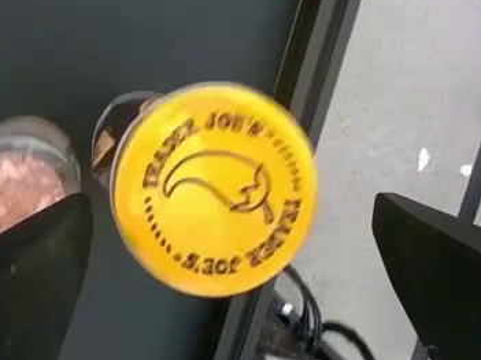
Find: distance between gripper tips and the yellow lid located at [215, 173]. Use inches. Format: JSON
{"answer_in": 0.5}
